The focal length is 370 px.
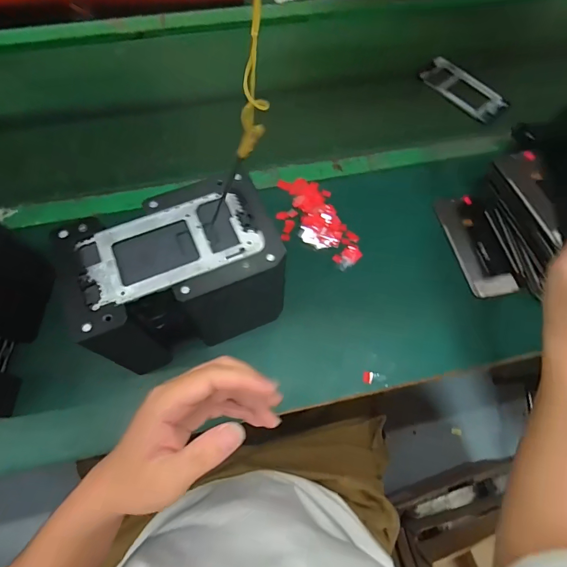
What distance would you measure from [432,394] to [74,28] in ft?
4.182

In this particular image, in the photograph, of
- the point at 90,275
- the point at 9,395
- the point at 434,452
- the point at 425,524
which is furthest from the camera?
the point at 434,452

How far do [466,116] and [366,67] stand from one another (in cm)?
19.7

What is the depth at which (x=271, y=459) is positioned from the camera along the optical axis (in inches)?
21.09

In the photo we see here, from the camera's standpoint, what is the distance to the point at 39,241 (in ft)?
1.409

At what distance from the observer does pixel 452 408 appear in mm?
1131

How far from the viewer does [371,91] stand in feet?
2.136

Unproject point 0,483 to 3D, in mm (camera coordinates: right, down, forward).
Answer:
(-830, 587, 1086)

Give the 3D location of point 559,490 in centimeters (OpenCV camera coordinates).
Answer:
(24.9, 18.7, 33.4)

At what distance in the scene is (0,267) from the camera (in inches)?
15.21

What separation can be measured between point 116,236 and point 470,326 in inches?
16.97

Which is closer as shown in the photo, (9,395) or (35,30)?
(9,395)

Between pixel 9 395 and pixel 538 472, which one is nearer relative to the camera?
pixel 538 472

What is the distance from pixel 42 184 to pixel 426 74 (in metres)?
0.666

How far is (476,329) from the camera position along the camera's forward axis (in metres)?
0.480

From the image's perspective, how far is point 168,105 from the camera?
1.987 feet

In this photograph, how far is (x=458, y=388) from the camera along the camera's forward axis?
3.702 ft

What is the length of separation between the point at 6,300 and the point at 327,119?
0.538 m

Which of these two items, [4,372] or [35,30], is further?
[35,30]

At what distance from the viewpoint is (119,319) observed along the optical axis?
0.299 meters

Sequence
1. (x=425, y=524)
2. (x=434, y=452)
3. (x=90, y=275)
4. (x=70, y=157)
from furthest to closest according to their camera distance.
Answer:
1. (x=434, y=452)
2. (x=425, y=524)
3. (x=70, y=157)
4. (x=90, y=275)

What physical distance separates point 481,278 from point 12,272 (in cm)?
56.5

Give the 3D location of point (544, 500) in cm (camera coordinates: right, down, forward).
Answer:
(23.8, 19.7, 33.7)
